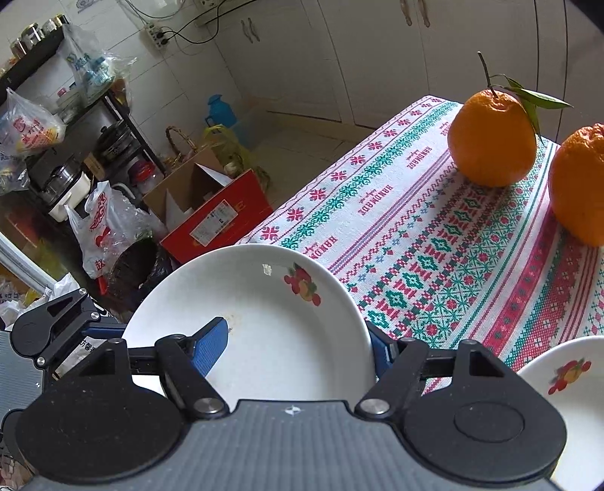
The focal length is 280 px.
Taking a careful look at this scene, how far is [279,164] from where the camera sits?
1.33 m

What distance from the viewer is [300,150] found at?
134.8 centimetres

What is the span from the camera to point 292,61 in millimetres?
1060

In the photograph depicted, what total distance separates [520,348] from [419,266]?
0.09 metres

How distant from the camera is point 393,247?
0.634ft

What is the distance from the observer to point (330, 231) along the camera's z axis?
220mm

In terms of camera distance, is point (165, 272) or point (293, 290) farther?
point (165, 272)

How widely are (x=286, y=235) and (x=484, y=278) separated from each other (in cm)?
15.6

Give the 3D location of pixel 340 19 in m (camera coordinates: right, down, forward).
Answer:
(0.172, -0.852, 0.716)

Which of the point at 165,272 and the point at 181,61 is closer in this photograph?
the point at 165,272

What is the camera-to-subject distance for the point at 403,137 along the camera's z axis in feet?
0.84

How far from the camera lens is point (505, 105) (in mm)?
136

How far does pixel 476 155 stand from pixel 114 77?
1.15 meters

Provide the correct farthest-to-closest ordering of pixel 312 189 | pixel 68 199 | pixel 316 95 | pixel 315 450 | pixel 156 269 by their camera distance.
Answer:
pixel 316 95
pixel 68 199
pixel 156 269
pixel 312 189
pixel 315 450

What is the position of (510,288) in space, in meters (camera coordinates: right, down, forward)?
(0.144, 0.019, 0.143)

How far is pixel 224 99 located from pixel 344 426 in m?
1.82

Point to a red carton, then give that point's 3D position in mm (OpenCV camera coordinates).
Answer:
(211, 215), at (-211, -113, 706)

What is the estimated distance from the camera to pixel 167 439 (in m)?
0.04
